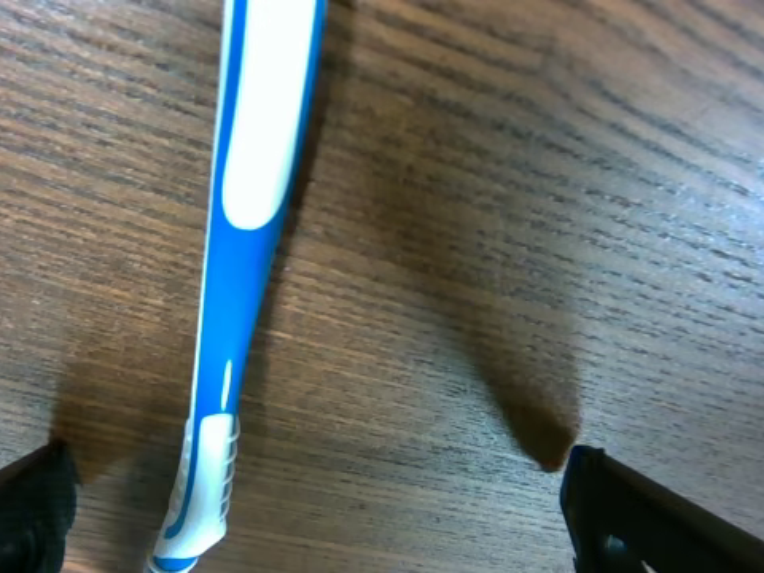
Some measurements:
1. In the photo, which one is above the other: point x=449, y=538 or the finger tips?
the finger tips
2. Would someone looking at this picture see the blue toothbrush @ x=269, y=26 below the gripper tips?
no
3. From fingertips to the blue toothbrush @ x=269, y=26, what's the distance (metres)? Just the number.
0.074
